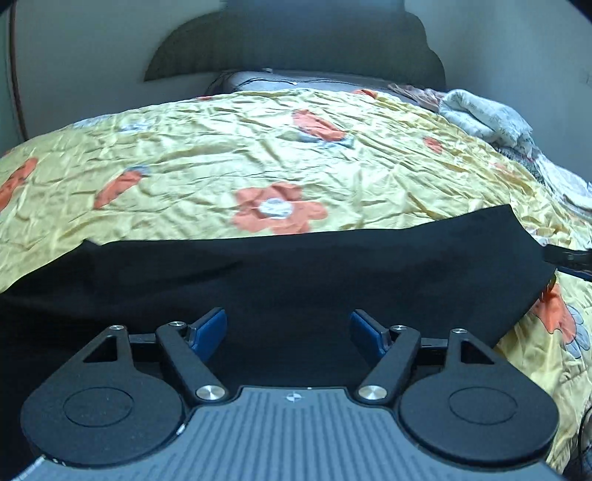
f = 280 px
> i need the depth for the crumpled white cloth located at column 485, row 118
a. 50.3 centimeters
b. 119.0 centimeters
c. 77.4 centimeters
c
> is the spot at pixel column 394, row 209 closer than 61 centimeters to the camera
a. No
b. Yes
b
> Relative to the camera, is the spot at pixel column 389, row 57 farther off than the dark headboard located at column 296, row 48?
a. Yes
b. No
a
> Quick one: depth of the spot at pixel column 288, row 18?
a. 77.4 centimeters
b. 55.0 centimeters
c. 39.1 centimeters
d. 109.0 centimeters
d
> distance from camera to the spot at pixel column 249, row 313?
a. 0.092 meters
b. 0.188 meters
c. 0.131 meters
b
